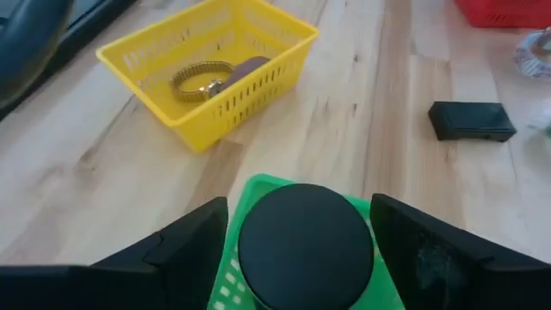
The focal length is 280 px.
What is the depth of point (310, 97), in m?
0.275
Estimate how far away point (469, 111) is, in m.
0.246
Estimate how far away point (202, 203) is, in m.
0.211
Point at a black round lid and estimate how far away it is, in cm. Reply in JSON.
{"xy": [305, 236], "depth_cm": 9.2}
